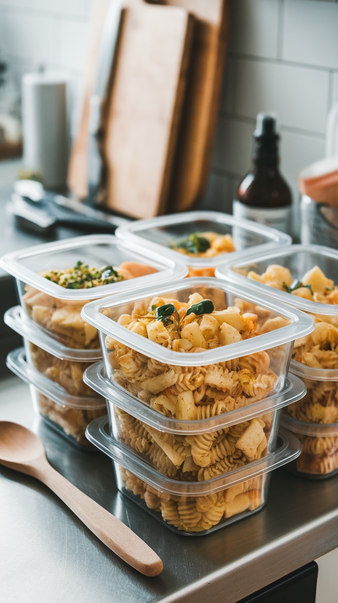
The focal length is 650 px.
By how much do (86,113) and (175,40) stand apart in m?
0.35

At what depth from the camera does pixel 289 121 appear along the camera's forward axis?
1221mm

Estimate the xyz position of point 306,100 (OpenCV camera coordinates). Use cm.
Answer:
(25, -36, 118)

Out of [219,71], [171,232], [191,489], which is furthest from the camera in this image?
[219,71]

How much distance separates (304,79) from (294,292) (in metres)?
0.59

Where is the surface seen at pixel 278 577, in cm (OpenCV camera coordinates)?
(11, 27, 65)

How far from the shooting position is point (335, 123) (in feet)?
3.59

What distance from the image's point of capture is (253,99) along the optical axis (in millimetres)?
1291

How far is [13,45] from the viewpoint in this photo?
2023 millimetres

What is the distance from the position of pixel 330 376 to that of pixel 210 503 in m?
0.18

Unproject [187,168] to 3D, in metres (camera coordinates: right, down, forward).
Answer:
(0.04, -0.27, 1.34)

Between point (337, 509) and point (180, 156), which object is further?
point (180, 156)

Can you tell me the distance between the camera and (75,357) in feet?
2.39

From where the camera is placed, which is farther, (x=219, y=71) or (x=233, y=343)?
(x=219, y=71)

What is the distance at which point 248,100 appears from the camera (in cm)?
130

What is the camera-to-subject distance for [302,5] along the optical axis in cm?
113

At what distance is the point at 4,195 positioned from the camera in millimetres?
1606

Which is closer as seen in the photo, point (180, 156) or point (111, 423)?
point (111, 423)

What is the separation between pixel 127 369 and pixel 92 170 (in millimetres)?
943

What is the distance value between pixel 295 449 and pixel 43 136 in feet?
3.91

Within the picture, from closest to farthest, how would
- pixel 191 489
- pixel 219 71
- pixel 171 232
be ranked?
pixel 191 489, pixel 171 232, pixel 219 71

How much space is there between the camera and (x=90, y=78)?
5.02 feet

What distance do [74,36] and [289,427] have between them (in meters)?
1.37
